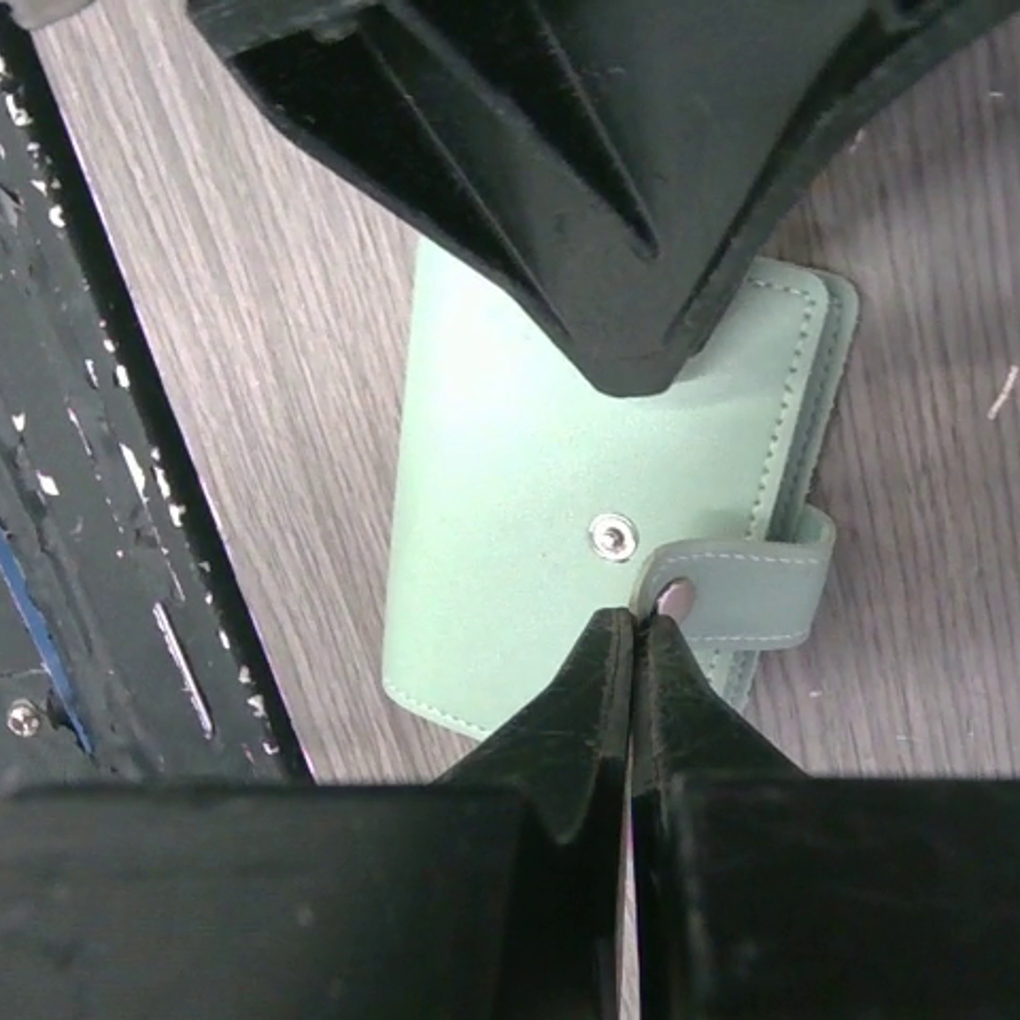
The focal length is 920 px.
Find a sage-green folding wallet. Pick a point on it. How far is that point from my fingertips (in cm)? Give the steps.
Where the fingertips would meet: pixel (629, 633), depth ≈ 14.9 cm
Sage-green folding wallet: pixel (587, 500), depth ≈ 16.5 cm
Forward = object depth − fingertip depth = 16.5 − 14.9 = 1.6 cm
Right of the fingertips ≈ -0.8 cm
Down from the fingertips ≈ -2.2 cm
Distance = √(forward² + right² + down²) = √(1.6² + (-0.8)² + (-2.2)²) = 2.8 cm
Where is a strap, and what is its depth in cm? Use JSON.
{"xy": [755, 579], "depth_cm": 15.1}
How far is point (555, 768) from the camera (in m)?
0.083
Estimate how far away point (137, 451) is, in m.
0.215
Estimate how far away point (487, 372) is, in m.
0.164
